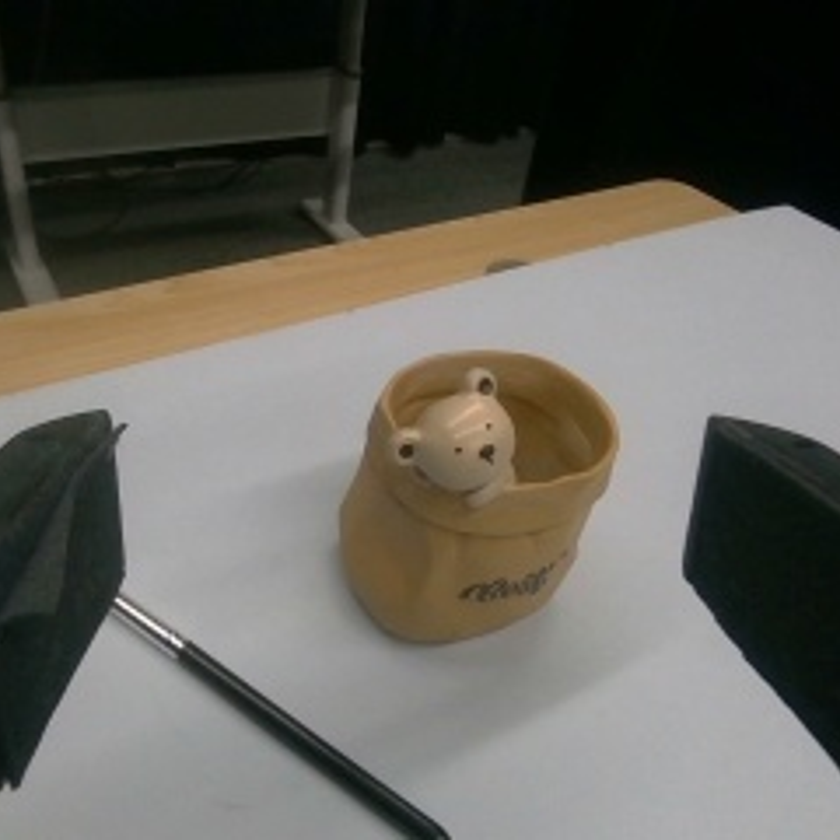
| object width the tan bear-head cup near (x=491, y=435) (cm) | 7.2 |
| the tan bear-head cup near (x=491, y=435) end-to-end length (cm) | 10.3 |
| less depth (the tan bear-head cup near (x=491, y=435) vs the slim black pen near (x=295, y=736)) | tan bear-head cup |
